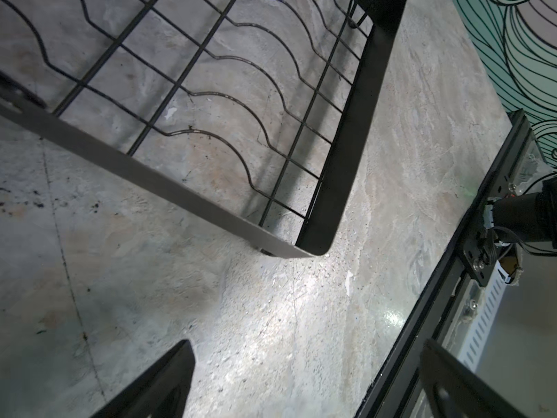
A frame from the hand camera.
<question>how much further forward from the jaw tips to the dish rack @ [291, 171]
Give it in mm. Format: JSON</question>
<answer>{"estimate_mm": 142}</answer>
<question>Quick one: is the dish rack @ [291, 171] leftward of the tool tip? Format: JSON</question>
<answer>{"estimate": true}</answer>
